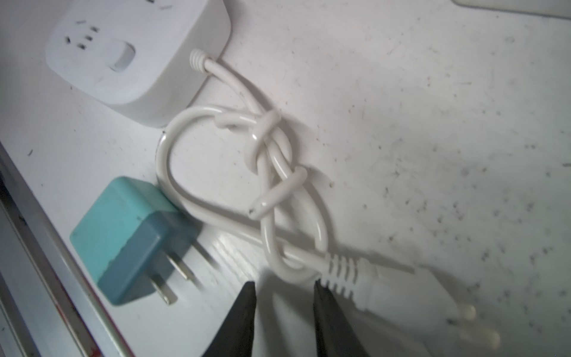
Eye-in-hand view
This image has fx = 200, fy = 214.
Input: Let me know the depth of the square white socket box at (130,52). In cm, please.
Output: approximately 10.9 cm
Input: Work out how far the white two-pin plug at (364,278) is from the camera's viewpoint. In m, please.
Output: approximately 0.077 m
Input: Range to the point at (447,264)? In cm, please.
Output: approximately 9.1 cm
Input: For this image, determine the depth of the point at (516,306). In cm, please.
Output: approximately 8.4 cm
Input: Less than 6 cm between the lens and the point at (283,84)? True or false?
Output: false
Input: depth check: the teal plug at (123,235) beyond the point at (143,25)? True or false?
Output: false
